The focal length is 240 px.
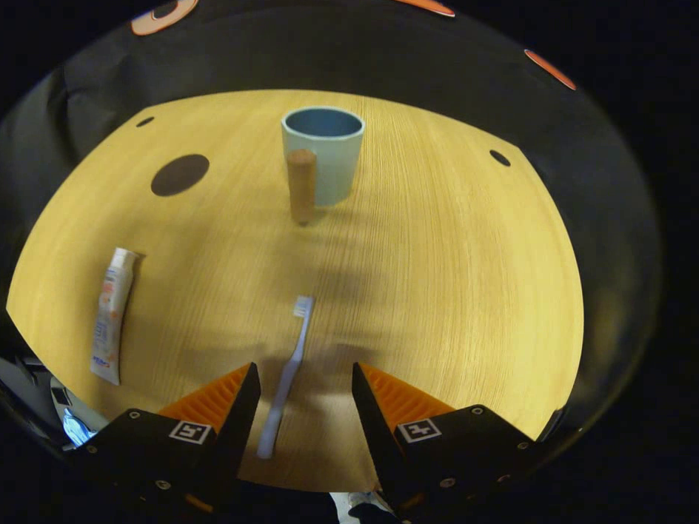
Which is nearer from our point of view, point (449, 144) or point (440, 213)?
point (440, 213)

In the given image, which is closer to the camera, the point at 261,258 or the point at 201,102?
the point at 261,258

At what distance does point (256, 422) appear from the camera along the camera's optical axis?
134mm

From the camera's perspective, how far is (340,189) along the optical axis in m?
0.227

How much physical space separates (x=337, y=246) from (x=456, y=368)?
6.78 inches

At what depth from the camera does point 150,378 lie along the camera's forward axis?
0.416ft

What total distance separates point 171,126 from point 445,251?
0.540m

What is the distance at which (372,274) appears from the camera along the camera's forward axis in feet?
0.693

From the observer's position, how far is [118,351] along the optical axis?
125 millimetres

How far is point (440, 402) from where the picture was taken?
3.66 inches

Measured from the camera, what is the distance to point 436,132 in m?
0.387

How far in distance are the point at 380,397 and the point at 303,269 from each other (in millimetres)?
136

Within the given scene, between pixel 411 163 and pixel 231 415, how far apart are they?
0.360 metres

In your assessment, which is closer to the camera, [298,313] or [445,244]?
[298,313]

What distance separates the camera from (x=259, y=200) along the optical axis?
0.230 meters

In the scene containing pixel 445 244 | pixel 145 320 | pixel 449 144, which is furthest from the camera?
pixel 449 144

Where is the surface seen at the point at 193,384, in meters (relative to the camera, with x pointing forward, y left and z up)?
(0.137, 0.120, -0.115)

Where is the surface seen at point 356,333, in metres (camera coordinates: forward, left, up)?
(0.185, -0.007, -0.065)

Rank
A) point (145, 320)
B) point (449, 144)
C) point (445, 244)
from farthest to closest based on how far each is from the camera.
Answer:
point (449, 144), point (445, 244), point (145, 320)

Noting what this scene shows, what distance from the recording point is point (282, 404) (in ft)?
0.471

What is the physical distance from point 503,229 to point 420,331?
0.696 feet

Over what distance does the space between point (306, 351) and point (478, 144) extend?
55.5cm

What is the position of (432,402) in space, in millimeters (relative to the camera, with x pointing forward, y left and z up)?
(93, -46, -77)
